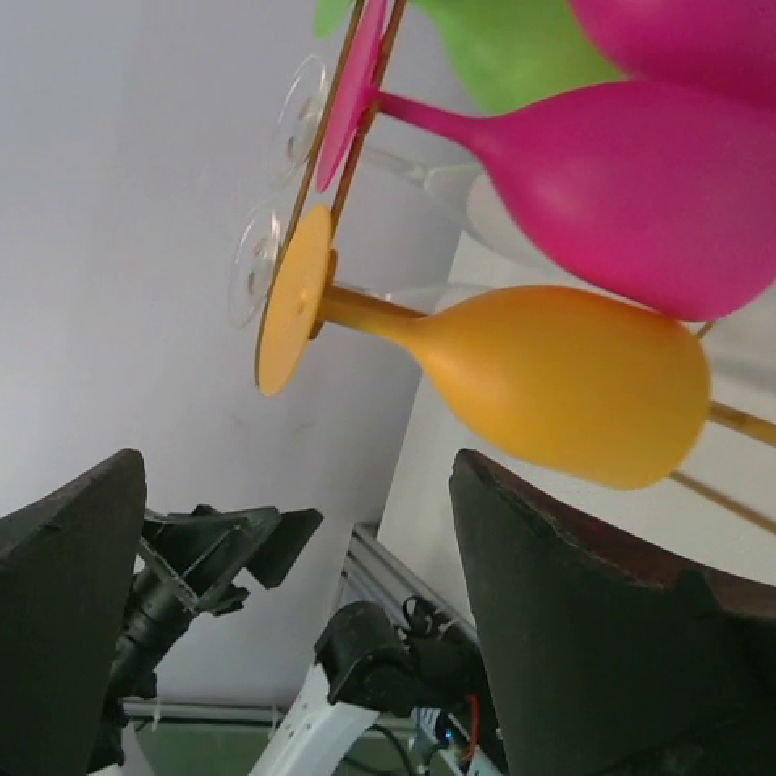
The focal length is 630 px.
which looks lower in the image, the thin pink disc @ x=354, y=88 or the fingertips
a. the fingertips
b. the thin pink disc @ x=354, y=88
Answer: a
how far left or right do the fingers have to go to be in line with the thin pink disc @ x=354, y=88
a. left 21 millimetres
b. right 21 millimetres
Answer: b
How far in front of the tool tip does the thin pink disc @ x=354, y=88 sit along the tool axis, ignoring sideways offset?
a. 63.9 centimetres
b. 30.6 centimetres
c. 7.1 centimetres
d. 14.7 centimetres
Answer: d
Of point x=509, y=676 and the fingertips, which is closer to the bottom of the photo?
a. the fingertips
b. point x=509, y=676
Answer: b
